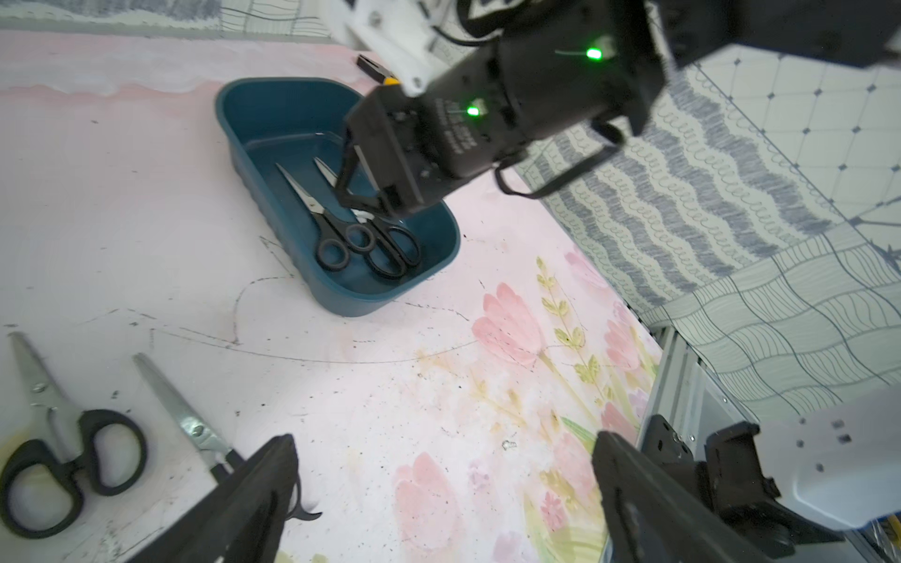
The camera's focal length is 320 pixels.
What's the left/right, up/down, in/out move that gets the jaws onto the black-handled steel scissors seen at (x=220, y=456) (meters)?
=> Move the gripper 0.155 metres to the left, 0.116 metres down and 0.080 metres forward.
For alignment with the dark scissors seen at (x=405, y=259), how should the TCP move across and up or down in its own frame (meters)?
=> To line the gripper up with the dark scissors seen at (x=405, y=259) in its own frame, it should move 0.044 metres to the left and 0.059 metres down.
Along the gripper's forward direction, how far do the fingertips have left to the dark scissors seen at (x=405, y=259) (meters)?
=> I'd say 0.264 metres.
